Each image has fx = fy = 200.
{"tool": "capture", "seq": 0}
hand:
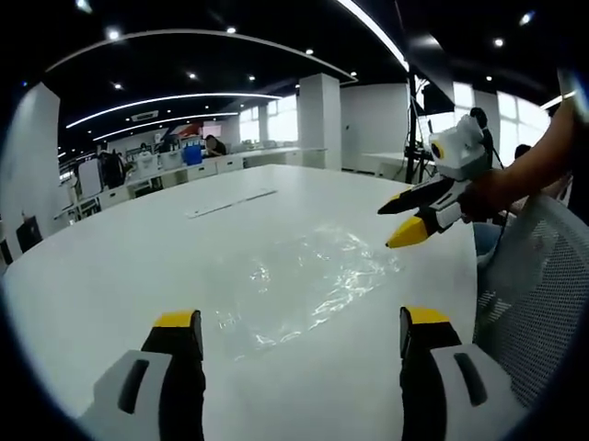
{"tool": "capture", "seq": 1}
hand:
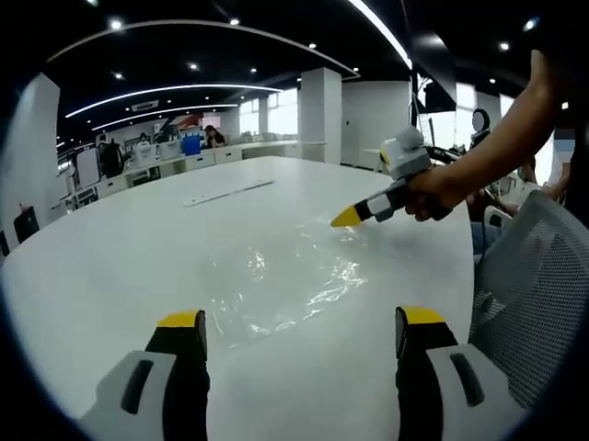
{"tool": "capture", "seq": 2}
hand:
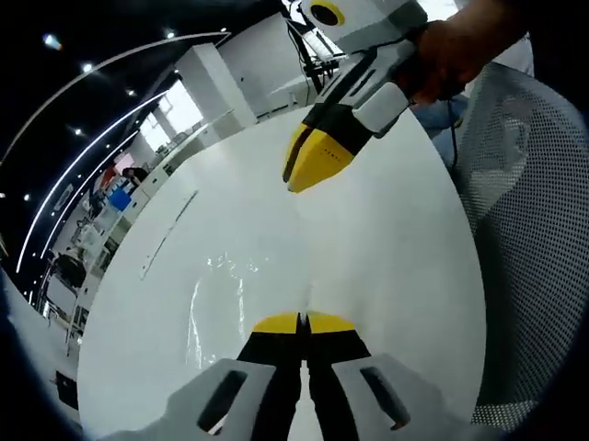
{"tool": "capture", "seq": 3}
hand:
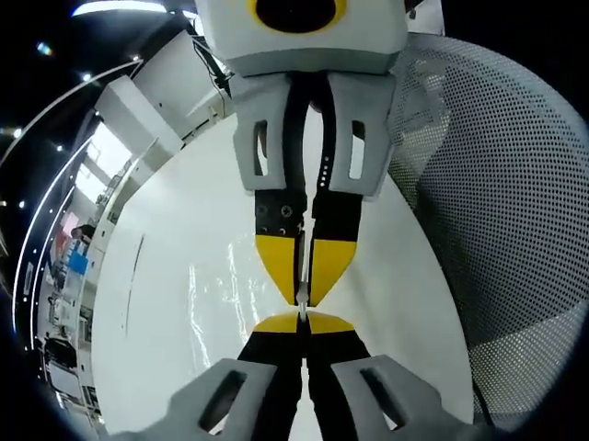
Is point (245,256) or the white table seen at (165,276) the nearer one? It looks like point (245,256) is nearer.
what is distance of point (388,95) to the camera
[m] About 0.07 m.
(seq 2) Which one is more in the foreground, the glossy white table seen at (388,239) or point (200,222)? The glossy white table seen at (388,239) is nearer.
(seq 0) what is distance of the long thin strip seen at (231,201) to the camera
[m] 0.56 m from the camera.
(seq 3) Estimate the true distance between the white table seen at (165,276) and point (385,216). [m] The distance is about 0.36 m.
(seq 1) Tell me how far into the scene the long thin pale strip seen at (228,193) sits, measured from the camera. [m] 0.53 m.
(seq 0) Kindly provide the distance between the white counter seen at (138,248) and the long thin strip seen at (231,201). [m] 0.31 m
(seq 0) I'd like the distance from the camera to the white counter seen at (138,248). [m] About 0.31 m from the camera.
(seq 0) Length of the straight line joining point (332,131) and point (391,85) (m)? ~1.90 m
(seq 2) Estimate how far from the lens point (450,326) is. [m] Roughly 0.10 m.
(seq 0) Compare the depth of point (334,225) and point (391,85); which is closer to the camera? Point (334,225) is nearer the lens.
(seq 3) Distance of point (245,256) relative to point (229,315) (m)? Just about 0.08 m.
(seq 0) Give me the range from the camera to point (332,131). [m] It's roughly 3.72 m from the lens.
